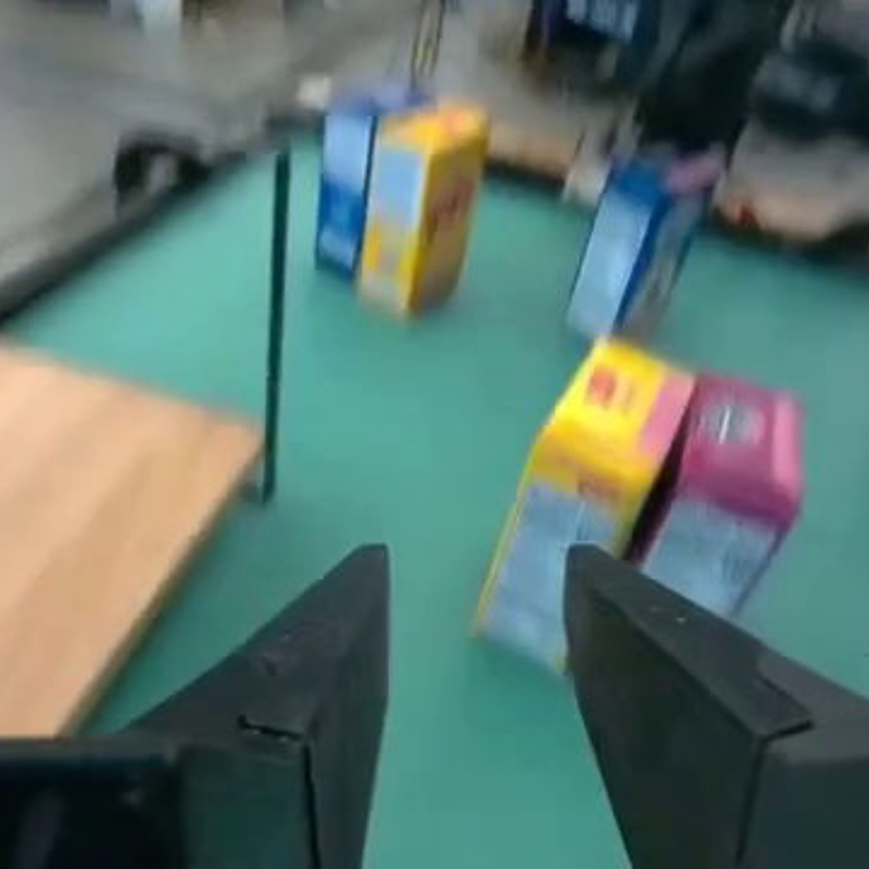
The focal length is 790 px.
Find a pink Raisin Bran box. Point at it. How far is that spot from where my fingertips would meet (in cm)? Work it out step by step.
Where the fingertips would meet: at (480, 579), depth ≈ 11.0 cm
Pink Raisin Bran box: at (725, 503), depth ≈ 26.9 cm
Ahead = object depth − fingertip depth = 26.9 − 11.0 = 15.9 cm
Right of the fingertips ≈ 10.0 cm
Down from the fingertips ≈ 0.2 cm
Distance = √(ahead² + right² + down²) = √(15.9² + 10.0² + 0.2²) = 18.8 cm
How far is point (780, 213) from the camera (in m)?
0.690
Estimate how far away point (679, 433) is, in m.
0.295
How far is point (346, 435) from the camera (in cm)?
44.0
